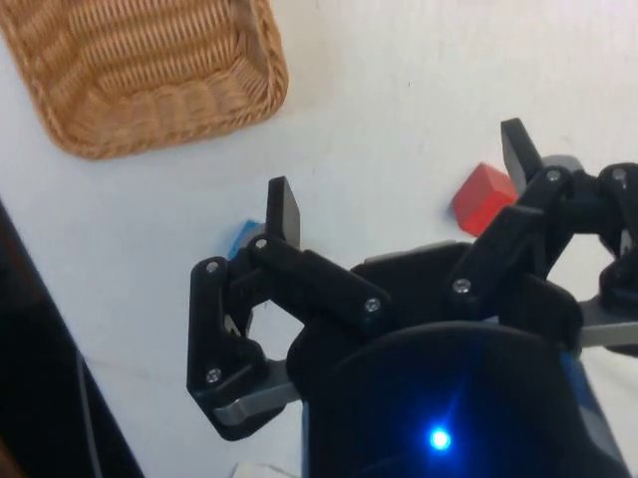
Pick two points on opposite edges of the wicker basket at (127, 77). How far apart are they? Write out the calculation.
True size ≈ 19.2 cm
Edge pixels: (24, 79), (287, 79)
Size in pixels = 287 - 24 = 263 px
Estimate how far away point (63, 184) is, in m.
0.579
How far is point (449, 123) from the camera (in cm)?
54.2
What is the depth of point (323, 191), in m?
0.582
